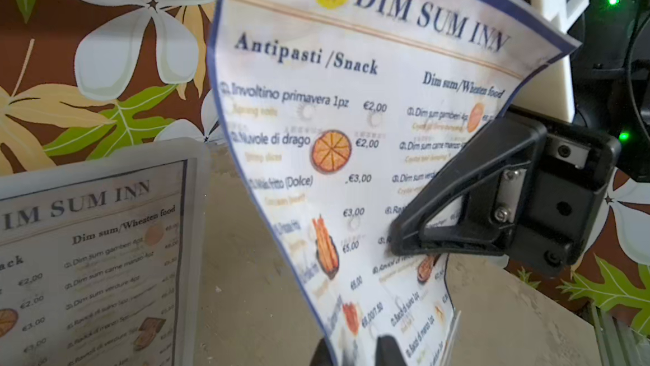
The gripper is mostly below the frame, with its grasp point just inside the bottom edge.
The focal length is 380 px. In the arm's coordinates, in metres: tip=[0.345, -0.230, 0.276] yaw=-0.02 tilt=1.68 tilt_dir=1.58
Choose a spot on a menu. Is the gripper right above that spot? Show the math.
Menu: pixel (13, 304)
Going straight down, the gripper lands at: (360, 355)
Gap right in the picture ≈ -0.140 m
Gap up in the picture ≈ 0.073 m
Picture right, in the arm's axes = (cos(yaw), sin(yaw)) = (cos(-0.02), sin(-0.02)) = (1.000, -0.020)
Picture up, in the arm's axes = (-sin(yaw), cos(yaw)) = (0.020, 1.000)
Move = gap right · picture right + gap up · picture up = -0.140 · (1.000, -0.020) + 0.073 · (0.020, 1.000) = (-0.139, 0.076) m
Target = tip + move = (0.345, -0.230) + (-0.139, 0.076) = (0.206, -0.154) m
Length of the move = √((-0.139)² + 0.076²) = 0.158 m
Lined up (within 0.02 m)? 0.158 ≥ 0.02, so no
